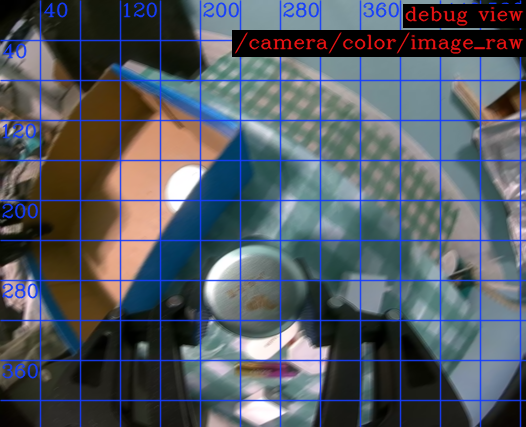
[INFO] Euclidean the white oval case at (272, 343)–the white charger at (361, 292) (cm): 11.3
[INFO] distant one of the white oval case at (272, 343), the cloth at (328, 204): cloth
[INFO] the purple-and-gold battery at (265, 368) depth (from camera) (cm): 19.9
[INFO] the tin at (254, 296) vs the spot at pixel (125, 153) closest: tin at (254, 296)
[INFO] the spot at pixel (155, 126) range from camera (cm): 26.0
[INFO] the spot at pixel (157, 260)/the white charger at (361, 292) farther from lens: white charger at (361, 292)
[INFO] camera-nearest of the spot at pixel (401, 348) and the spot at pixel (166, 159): spot at pixel (401, 348)
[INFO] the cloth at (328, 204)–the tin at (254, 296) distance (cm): 17.5
